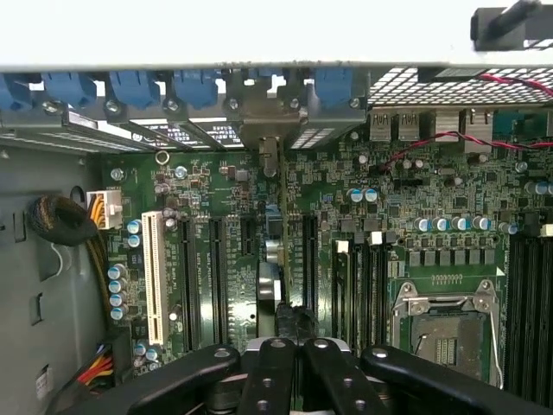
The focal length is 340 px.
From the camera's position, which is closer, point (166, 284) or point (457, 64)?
point (457, 64)

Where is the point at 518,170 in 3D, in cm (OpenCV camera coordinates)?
(16.5, -2.8, 22.8)

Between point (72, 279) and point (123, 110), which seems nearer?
point (123, 110)

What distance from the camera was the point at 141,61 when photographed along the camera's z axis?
7.4cm

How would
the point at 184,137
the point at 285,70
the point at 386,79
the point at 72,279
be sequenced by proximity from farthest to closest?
the point at 72,279 → the point at 184,137 → the point at 386,79 → the point at 285,70

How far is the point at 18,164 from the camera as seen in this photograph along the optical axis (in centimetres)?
15.7

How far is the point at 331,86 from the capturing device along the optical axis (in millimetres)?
103

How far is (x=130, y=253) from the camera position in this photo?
0.22 metres

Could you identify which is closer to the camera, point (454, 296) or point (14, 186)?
point (14, 186)

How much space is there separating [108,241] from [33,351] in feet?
0.25

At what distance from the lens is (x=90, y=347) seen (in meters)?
0.21

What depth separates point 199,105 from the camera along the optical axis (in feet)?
0.36

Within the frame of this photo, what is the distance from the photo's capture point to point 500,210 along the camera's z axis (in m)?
0.23

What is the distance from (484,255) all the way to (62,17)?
25.8 cm

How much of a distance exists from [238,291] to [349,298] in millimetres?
76

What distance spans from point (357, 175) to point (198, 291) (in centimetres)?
13.2

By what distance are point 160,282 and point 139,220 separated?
0.04 metres

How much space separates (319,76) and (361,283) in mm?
163

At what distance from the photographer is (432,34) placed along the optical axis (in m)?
0.07

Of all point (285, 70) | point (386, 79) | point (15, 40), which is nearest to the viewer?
point (15, 40)

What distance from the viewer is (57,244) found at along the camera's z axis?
18.1 centimetres

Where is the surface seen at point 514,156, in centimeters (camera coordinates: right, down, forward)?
(16.3, -3.7, 22.9)

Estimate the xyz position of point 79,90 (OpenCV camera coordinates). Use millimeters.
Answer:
(-59, -36, 101)
